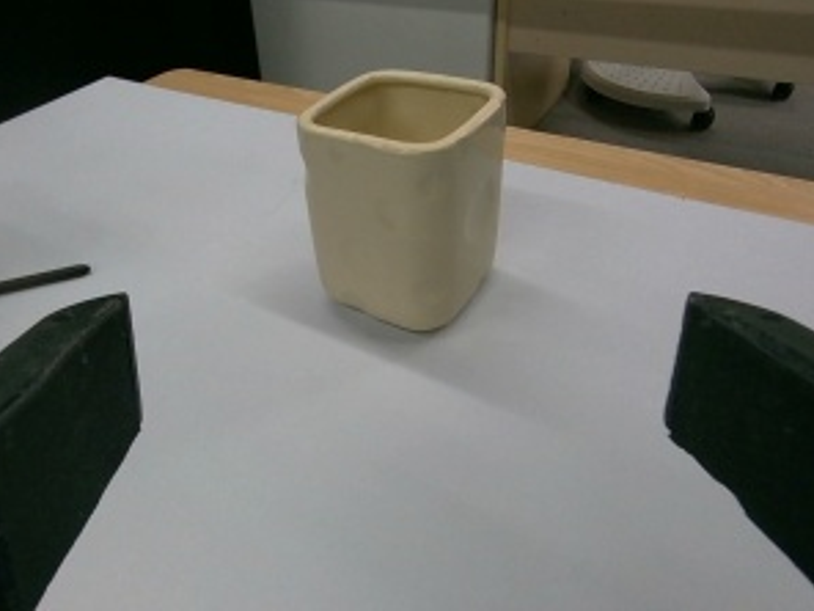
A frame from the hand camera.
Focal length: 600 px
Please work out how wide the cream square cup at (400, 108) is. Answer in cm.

9.7 cm

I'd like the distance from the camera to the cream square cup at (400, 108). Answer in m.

0.318 m

